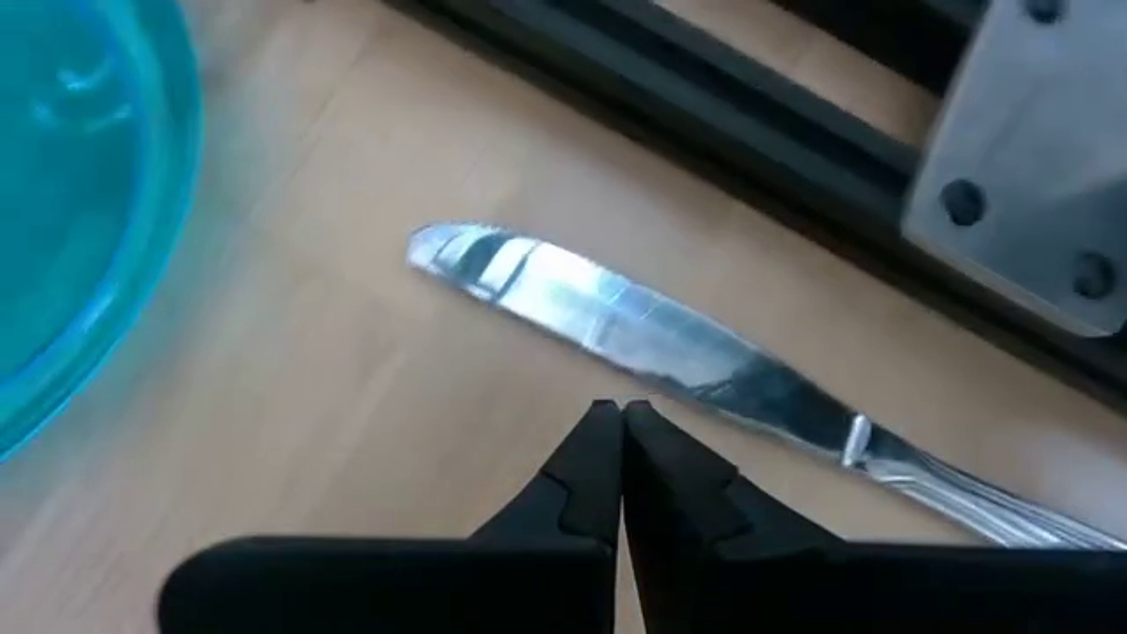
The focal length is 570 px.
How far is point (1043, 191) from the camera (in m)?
0.12
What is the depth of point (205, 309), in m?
0.12
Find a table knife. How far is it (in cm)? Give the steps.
Position in the image: (525, 275)
Opposite edges: (750, 428), (782, 363)
Apparent size = sqrt((782 - 750)^2 + (428 - 363)^2) = 72 px
Physical size ≈ 1.7 cm
Distance = focal length * physical size / apparent size = 570 * 1.7 / 72 = 13.5 cm
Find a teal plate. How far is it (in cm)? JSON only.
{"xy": [99, 81], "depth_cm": 12.5}
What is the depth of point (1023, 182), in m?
0.12
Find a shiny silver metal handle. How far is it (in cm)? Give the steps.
Position in the image: (1015, 522)
Opposite edges: (977, 533), (998, 488)
Apparent size = sqrt((998 - 977)^2 + (533 - 488)^2) = 50 px
Physical size ≈ 1.1 cm
Distance = focal length * physical size / apparent size = 570 * 1.1 / 50 = 12.5 cm
